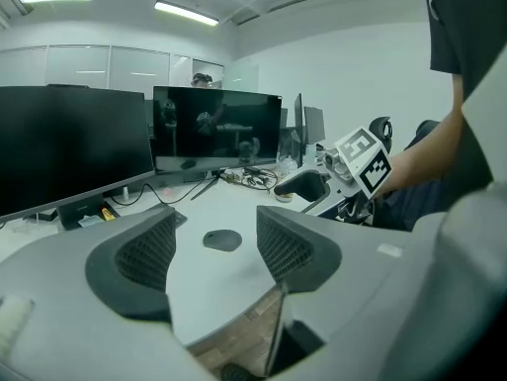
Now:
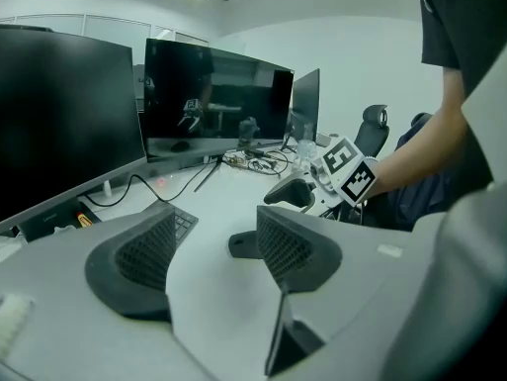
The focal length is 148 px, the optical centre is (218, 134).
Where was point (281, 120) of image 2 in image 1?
[274, 141]
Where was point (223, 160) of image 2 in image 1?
[221, 176]
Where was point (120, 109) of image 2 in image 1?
[136, 137]
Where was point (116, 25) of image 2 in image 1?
[138, 55]
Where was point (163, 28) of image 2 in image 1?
[181, 55]
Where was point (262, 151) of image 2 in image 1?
[257, 169]
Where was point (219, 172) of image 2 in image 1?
[216, 186]
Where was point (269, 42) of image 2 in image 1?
[280, 62]
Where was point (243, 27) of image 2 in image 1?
[255, 49]
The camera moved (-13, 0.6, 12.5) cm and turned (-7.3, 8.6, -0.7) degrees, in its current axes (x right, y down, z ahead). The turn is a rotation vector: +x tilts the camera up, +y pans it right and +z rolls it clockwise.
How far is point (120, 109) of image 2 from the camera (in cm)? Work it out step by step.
Same point in image 1: (136, 137)
Lens distortion: too large to triangulate
Estimated depth ~ 32.3 cm
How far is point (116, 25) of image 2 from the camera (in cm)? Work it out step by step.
Same point in image 1: (138, 55)
Lens distortion: too large to triangulate
Estimated depth ~ 191.3 cm
